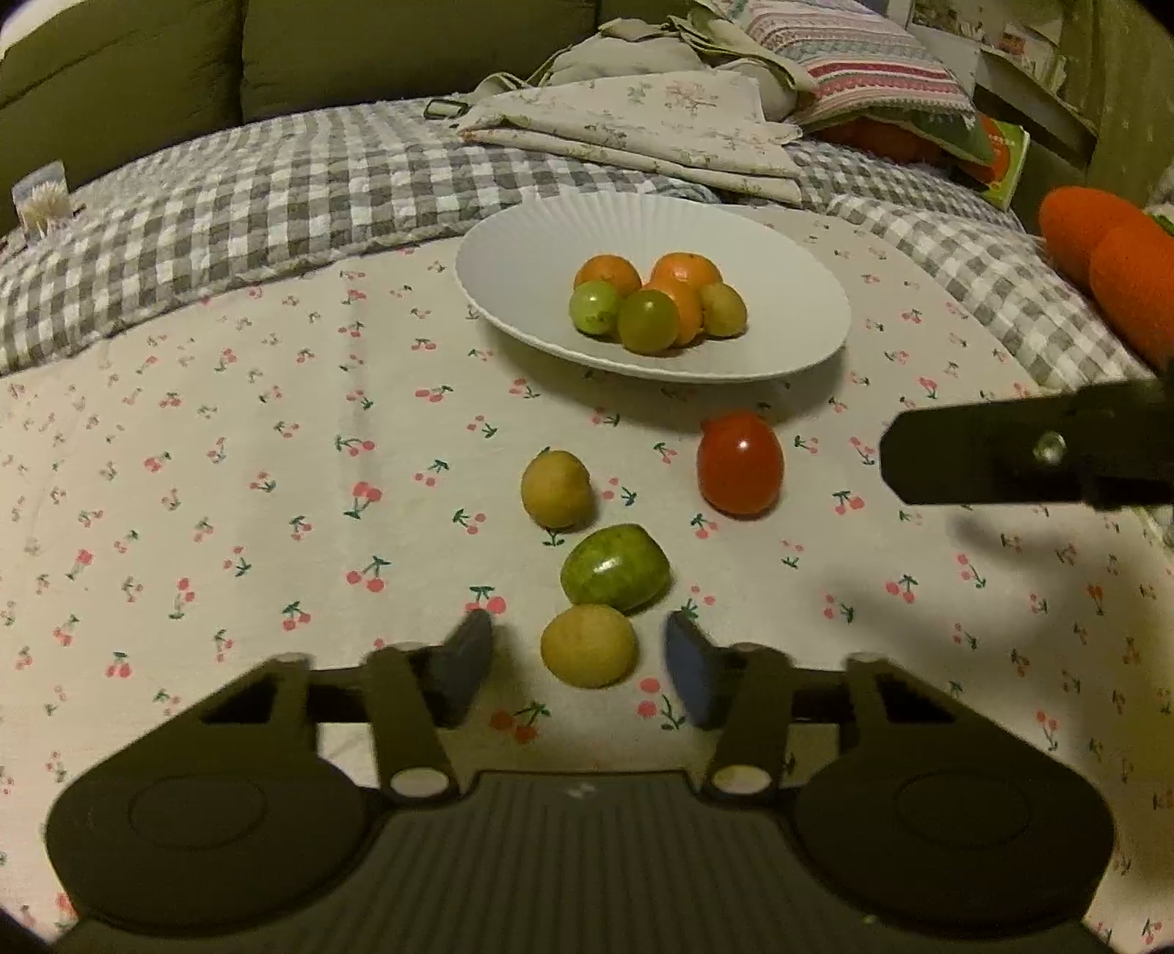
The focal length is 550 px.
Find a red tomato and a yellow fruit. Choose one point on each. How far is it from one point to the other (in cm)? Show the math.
Red tomato: pixel (739, 461), depth ≈ 19.4 cm
Yellow fruit: pixel (555, 500), depth ≈ 19.1 cm
Difference in the image plane ≈ 6.9 cm
Depth difference = 19.4 - 19.1 = 0.3 cm
Distance = sqrt(difference in the image plane^2 + depth difference^2) = sqrt(6.9^2 + 0.3^2) = 6.9 cm
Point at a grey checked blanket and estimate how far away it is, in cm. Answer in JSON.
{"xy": [257, 197], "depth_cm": 30.7}
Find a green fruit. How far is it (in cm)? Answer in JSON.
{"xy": [614, 567], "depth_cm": 16.7}
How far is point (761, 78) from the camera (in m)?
0.455
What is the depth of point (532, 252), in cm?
29.7
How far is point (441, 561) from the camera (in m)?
0.190
